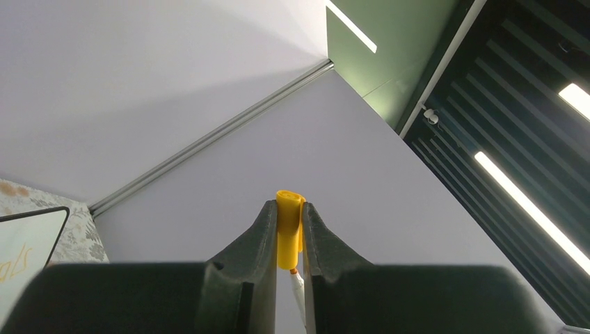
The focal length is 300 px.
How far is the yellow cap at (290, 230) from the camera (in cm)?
13.5
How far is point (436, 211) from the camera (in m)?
0.880
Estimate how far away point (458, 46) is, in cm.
196.2
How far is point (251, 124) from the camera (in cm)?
103.6
